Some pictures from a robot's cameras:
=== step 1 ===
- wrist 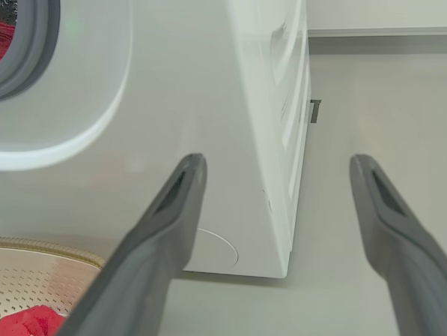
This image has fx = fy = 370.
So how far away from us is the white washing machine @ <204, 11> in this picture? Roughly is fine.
24 cm.

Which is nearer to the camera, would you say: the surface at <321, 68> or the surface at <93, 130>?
The surface at <93, 130>.

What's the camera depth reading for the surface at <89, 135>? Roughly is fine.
35 cm.

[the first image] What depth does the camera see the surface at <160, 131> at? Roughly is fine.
31 cm.

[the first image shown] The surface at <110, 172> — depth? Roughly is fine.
36 cm.

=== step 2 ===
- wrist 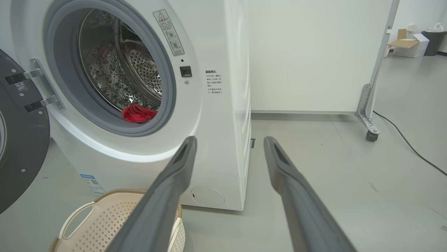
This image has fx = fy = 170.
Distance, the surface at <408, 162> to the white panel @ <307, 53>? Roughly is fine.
62 cm.

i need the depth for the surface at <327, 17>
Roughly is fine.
72 cm.

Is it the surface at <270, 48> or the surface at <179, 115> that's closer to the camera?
The surface at <179, 115>.

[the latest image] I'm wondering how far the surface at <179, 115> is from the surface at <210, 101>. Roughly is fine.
9 cm.

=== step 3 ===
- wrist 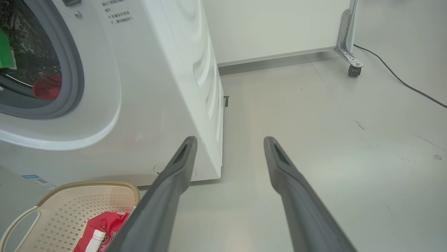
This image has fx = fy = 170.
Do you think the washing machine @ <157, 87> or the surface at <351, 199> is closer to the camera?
The washing machine @ <157, 87>.

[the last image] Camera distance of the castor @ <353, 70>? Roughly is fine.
64 cm.

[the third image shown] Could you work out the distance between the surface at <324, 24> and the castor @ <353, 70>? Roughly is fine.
26 cm.

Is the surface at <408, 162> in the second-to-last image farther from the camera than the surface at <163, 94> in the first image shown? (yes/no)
Yes.

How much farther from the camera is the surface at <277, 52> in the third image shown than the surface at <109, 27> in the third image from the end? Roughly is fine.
54 cm.

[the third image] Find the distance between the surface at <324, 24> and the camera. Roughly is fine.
73 cm.

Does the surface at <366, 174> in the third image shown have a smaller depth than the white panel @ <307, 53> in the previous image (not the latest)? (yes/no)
Yes.

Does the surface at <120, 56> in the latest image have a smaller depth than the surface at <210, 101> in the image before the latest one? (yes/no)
Yes.

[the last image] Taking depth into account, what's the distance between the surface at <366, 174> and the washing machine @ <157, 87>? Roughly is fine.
50 cm.

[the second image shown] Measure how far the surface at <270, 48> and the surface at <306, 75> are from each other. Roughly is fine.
23 cm.

